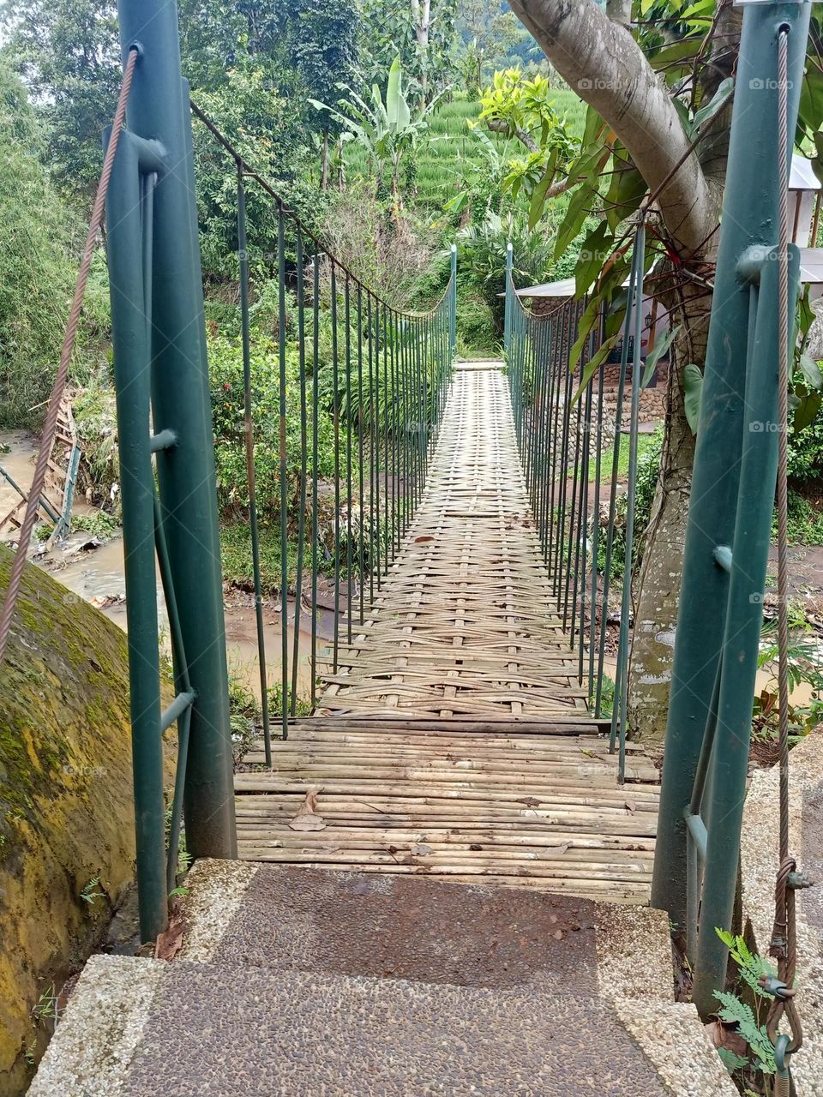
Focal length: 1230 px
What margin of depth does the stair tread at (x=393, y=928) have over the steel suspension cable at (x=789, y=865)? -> approx. 0.56 m
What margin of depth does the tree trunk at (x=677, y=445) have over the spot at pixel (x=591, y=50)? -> approx. 1.50 m
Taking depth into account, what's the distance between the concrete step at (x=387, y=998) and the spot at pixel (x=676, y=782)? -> approx. 0.78 m
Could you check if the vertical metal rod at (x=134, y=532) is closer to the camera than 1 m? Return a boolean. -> false
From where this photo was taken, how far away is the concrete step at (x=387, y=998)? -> approx. 2.29 m
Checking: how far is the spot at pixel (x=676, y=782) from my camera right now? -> approx. 2.63 m
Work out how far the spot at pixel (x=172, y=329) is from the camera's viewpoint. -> approx. 2.52 m
